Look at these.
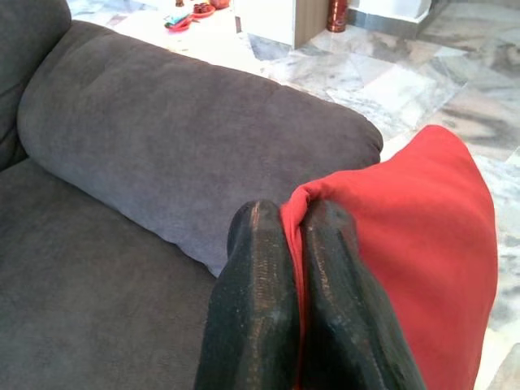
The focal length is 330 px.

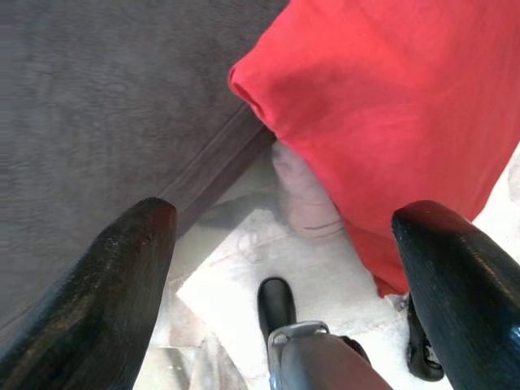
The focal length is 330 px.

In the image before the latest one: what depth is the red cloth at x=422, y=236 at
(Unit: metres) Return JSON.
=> {"answer_m": 0.121}
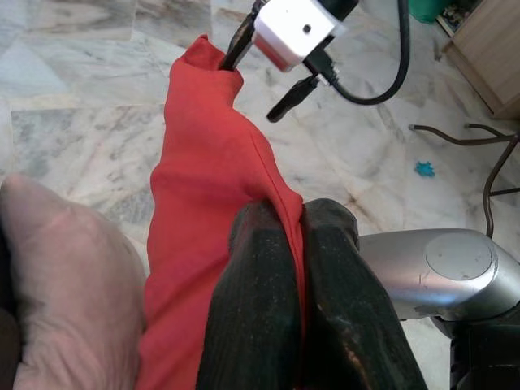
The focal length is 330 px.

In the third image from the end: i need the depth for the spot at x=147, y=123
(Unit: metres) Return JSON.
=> {"answer_m": 0.426}
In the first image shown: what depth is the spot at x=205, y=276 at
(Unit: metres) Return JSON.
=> {"answer_m": 0.398}
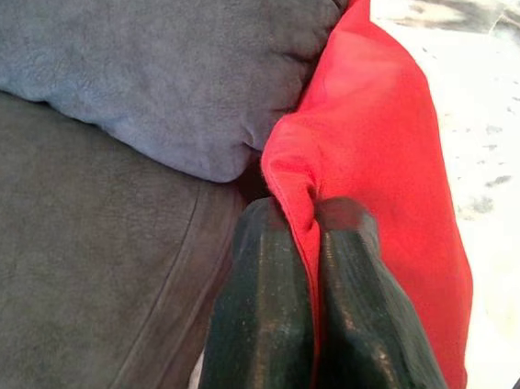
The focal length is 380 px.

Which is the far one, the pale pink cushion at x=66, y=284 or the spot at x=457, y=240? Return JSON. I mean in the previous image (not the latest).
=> {"answer": "pale pink cushion at x=66, y=284"}
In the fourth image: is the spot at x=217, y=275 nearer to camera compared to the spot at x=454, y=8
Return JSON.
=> {"answer": true}
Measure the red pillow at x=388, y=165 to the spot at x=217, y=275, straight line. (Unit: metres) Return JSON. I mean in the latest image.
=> {"answer_m": 0.197}
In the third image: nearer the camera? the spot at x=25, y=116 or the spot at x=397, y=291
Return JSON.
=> {"answer": "spot at x=397, y=291"}
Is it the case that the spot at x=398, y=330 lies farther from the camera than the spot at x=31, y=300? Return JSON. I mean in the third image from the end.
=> {"answer": true}
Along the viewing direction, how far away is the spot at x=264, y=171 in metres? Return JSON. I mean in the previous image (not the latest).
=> {"answer_m": 0.086}
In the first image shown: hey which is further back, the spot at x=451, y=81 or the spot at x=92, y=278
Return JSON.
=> {"answer": "spot at x=451, y=81"}
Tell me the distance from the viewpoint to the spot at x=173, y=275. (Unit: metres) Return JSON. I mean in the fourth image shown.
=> {"answer_m": 0.268}
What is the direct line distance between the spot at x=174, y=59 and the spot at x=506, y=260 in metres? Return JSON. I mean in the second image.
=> {"answer_m": 0.242}
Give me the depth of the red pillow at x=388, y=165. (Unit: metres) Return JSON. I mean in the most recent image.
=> {"answer_m": 0.130}
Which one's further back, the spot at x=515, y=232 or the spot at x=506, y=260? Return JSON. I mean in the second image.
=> {"answer": "spot at x=515, y=232"}
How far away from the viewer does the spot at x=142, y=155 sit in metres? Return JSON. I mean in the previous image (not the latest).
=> {"answer_m": 0.973}
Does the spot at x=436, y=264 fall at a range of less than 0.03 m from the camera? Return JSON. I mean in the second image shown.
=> {"answer": false}
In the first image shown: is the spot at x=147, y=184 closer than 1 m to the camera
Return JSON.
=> {"answer": true}
